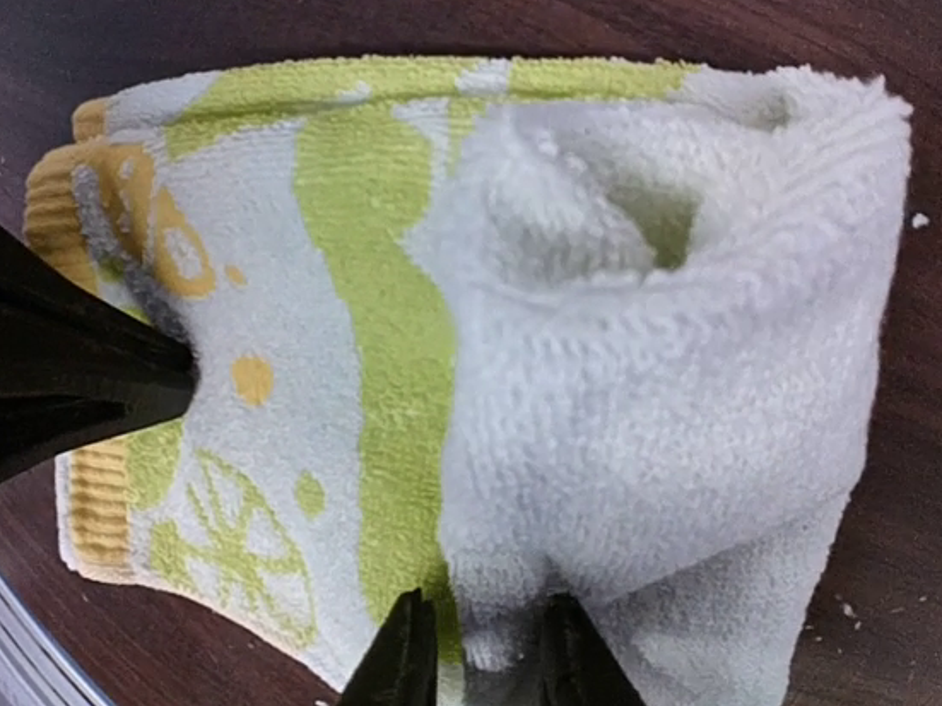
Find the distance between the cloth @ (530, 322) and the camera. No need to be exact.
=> 3 in
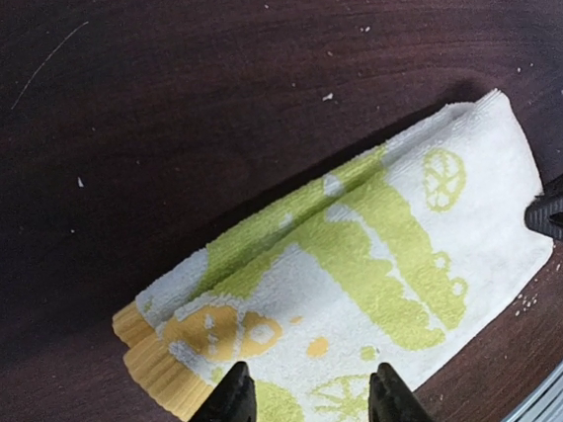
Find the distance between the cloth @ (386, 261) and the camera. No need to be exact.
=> 6 in
